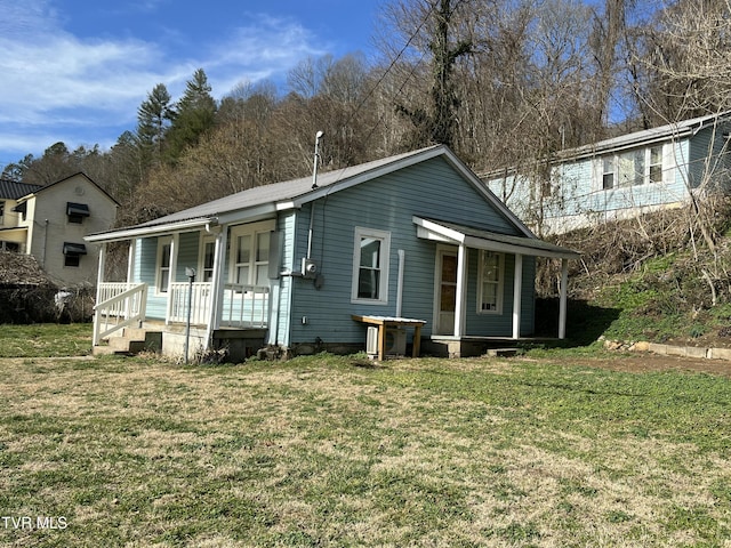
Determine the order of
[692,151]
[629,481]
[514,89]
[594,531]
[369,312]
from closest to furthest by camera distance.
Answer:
[594,531], [629,481], [369,312], [692,151], [514,89]

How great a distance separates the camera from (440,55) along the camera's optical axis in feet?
77.6

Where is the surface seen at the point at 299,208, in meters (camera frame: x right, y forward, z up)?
(-1.23, 10.88, 1.23)

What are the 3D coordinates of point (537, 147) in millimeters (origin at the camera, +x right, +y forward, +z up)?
(6016, 20328, 4417)

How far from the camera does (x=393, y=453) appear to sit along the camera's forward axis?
4.82 meters

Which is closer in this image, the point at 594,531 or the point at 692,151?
the point at 594,531

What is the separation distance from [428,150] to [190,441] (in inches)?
373

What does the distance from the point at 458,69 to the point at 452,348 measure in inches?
694

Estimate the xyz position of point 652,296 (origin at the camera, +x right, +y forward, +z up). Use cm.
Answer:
(734, 1485, -57)

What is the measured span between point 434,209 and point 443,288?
1.83 meters

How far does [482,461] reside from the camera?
4633mm

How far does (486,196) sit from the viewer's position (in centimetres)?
1440

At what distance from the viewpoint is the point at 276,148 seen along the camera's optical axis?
32875mm

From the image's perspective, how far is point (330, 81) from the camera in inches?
1368

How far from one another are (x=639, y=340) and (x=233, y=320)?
29.1 feet

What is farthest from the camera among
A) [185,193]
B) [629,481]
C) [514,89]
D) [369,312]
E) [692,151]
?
[185,193]

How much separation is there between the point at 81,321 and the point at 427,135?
50.3 ft

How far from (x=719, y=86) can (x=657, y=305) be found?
21.8 ft

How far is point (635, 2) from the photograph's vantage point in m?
29.1

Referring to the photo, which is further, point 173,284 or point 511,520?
point 173,284

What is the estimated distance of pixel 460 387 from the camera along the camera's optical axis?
26.0ft

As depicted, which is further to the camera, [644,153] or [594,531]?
[644,153]

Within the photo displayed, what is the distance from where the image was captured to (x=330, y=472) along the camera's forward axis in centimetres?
429
